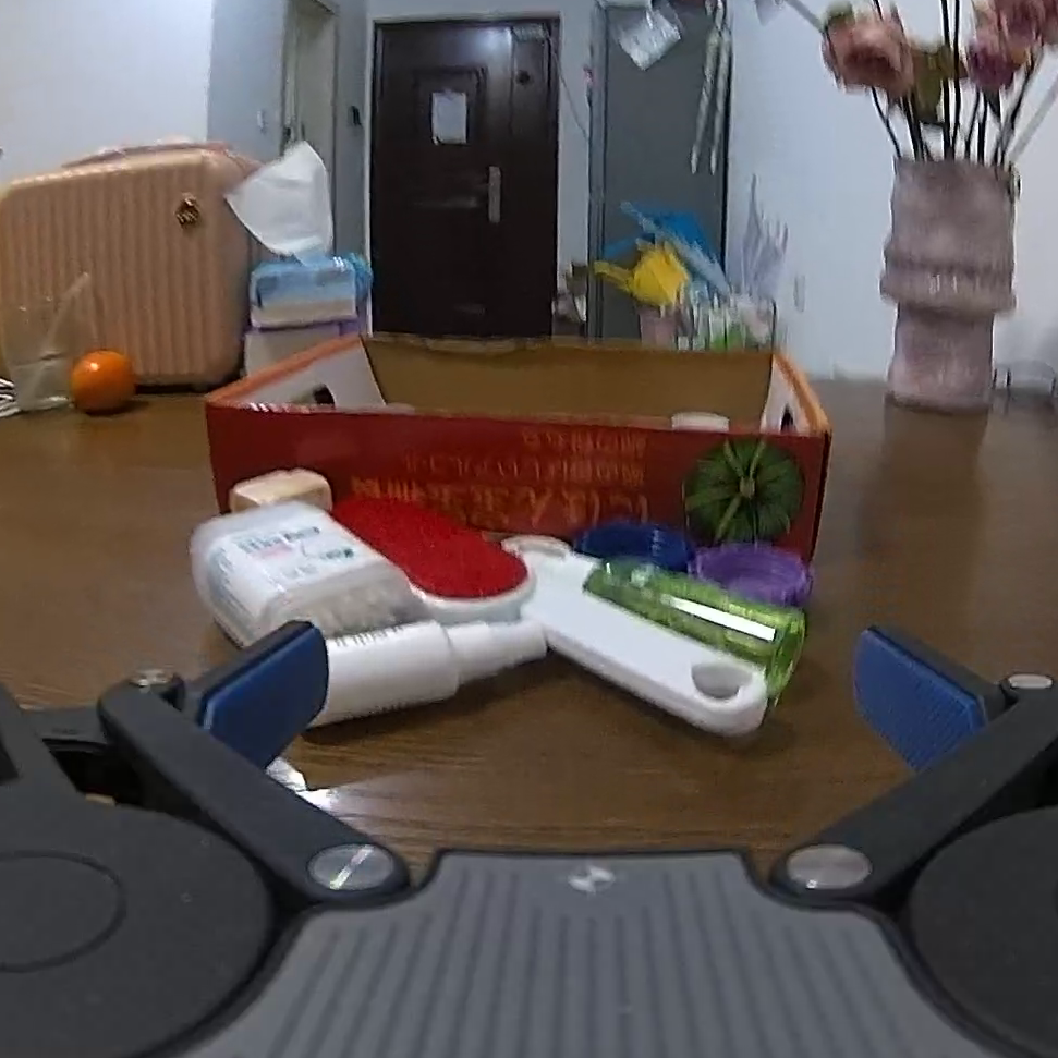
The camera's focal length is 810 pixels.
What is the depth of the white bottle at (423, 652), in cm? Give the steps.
Actual span ≈ 2.8 cm
Edge pixels: (417, 623), (433, 701)
Span in the image = √((433 − 417)² + (701 − 623)²) = 80 px
Depth = focal length × actual span / span in the image = 810 × 2.8 / 80 = 28.4 cm
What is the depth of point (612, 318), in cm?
330.5
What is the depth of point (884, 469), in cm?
54.9
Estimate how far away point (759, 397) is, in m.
0.596
